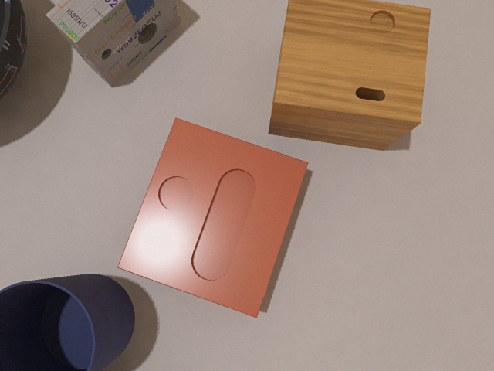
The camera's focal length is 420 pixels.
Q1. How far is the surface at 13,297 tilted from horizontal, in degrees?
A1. 90

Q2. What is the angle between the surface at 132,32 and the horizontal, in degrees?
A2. 90

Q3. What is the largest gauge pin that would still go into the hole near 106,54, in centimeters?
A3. 0.8

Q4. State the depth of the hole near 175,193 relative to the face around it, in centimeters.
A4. 0.3

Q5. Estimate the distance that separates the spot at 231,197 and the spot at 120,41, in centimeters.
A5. 11.7

